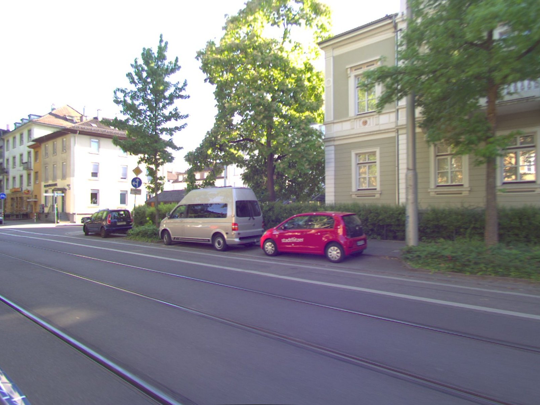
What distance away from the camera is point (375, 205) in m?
14.7

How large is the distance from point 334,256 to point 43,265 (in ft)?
26.0

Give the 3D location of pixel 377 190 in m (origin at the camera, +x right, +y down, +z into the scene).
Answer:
(5.01, -0.53, 15.85)

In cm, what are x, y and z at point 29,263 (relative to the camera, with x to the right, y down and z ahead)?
(-663, 164, 905)

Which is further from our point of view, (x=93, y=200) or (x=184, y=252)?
(x=93, y=200)

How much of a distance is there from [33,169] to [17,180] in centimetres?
786

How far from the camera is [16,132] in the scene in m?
49.9

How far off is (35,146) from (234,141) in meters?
37.3

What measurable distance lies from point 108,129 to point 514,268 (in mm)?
42140

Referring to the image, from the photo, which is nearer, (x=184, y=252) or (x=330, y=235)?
(x=330, y=235)

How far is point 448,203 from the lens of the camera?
45.6ft

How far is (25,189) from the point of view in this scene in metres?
47.9

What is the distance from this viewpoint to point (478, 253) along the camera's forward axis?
8.18 meters

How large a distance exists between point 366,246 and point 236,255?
434 centimetres

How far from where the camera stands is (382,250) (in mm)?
11437

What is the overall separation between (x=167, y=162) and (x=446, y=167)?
1338 centimetres

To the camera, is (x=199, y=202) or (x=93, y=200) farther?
(x=93, y=200)

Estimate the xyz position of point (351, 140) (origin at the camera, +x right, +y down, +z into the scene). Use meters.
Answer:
(4.03, -3.00, 16.77)

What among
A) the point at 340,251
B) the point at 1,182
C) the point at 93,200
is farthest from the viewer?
the point at 1,182

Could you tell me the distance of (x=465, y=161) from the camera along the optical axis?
13658 millimetres

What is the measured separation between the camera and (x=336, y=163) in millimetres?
17263

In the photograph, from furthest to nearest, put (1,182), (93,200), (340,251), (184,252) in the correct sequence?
(1,182) → (93,200) → (184,252) → (340,251)

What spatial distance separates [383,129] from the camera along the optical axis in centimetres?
1569
